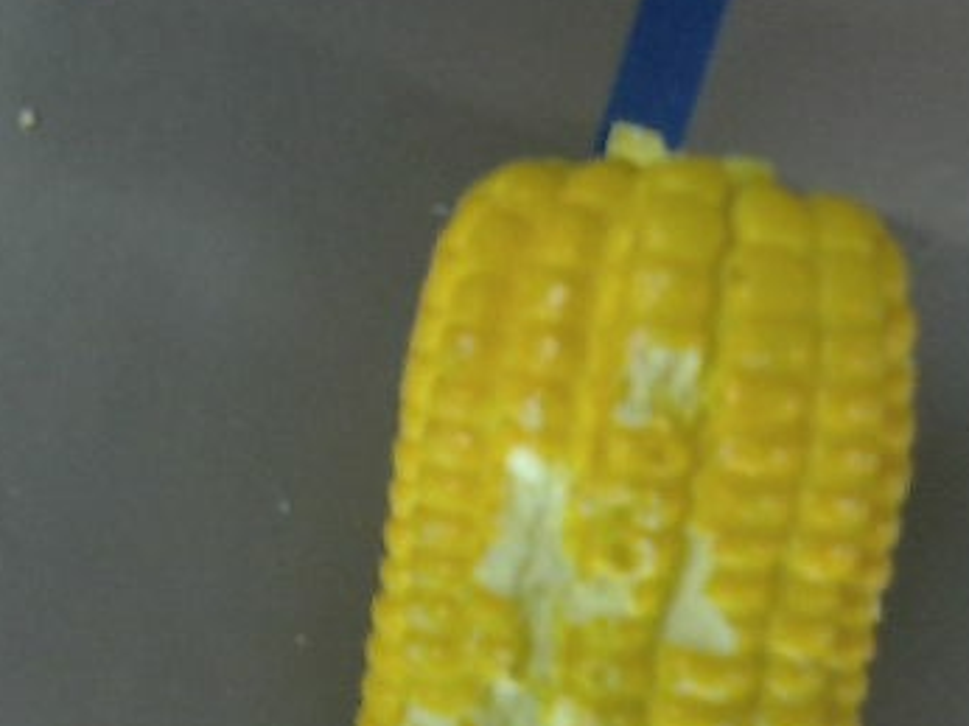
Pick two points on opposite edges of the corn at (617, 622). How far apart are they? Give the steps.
Physical size ≈ 4.8 cm
Edge pixels: (377, 590), (871, 657)
Size in pixels = sqrt((871 - 377)^2 + (657 - 590)^2) = 499 px
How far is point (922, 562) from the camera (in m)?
0.162
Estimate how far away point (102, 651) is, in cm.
16.2
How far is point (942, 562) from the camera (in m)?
0.162
